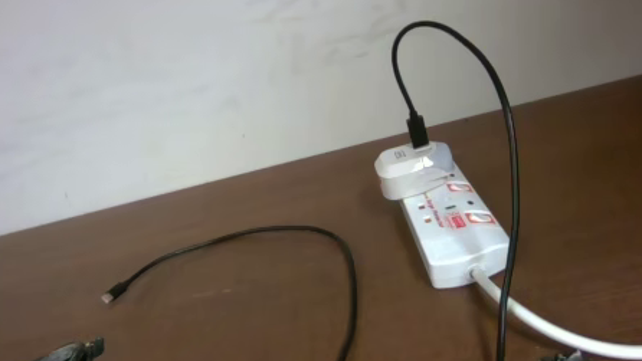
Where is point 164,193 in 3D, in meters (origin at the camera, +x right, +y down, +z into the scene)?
(-0.216, 0.019, 0.648)

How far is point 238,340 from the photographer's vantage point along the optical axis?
35.6 cm

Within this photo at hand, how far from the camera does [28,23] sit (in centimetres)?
54.4

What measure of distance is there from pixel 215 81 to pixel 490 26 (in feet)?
1.123

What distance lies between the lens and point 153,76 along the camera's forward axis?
0.578 meters

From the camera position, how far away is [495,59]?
590 millimetres

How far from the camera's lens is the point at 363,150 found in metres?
0.607

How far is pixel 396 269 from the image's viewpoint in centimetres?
38.3

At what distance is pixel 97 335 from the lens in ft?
1.325

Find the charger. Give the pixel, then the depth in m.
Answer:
(354, 301), 0.360 m

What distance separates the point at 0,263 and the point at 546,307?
0.621m

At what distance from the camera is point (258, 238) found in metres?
0.482

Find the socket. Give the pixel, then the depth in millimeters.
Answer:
(449, 216), 386 millimeters

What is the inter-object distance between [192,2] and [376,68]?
0.231 meters

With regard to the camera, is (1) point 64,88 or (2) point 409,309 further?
(1) point 64,88

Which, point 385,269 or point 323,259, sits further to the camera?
point 323,259

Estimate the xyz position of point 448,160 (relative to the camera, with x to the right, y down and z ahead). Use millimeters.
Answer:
(116, -18, 427)

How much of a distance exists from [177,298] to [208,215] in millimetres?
150

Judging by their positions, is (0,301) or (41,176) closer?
(0,301)
